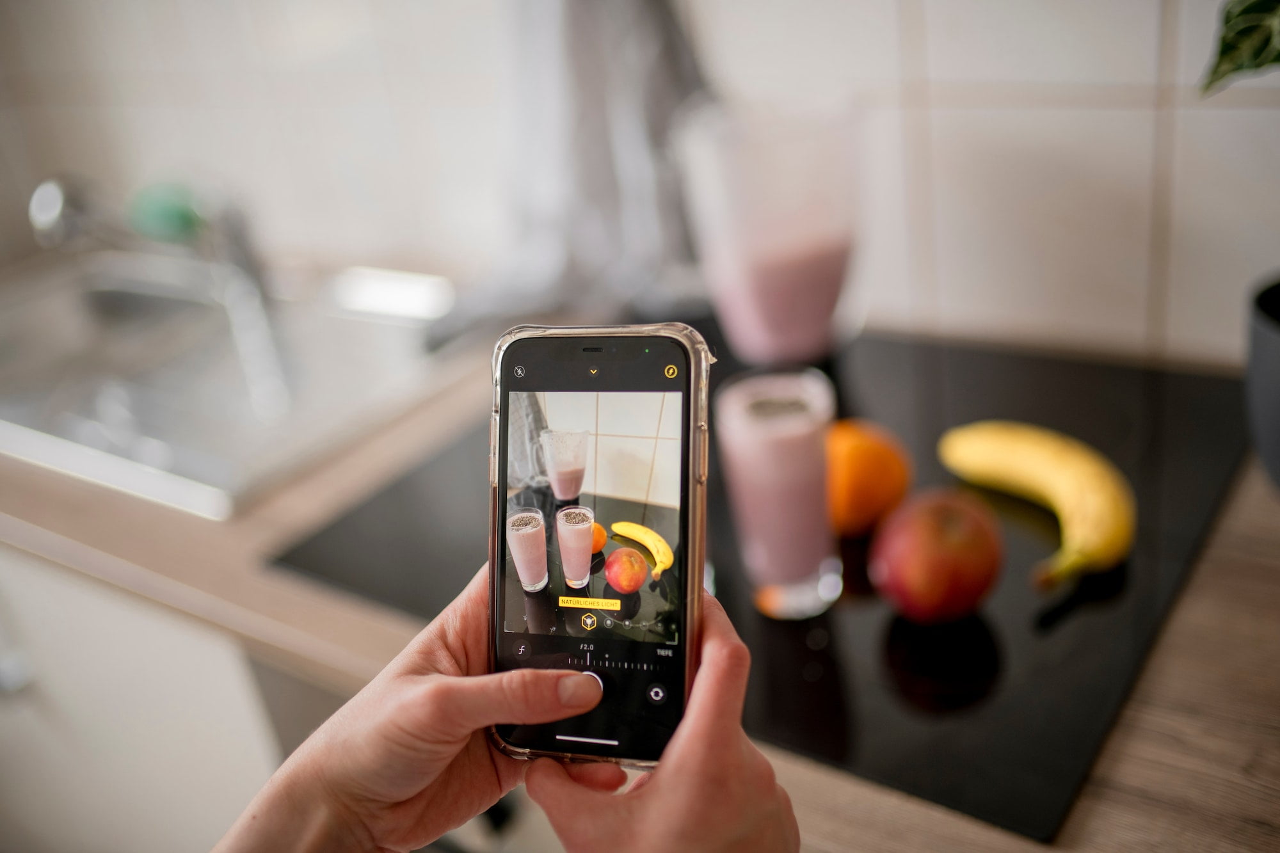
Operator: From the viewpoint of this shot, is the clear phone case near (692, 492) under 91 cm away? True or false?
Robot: true
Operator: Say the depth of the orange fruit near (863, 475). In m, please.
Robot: 0.759 m
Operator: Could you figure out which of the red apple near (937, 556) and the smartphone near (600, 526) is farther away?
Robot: the red apple
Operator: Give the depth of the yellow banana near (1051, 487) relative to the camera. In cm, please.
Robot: 75.5 cm
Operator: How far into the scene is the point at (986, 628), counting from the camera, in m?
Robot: 0.687 m
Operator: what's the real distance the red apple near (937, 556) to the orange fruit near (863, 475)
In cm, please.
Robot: 10.0 cm
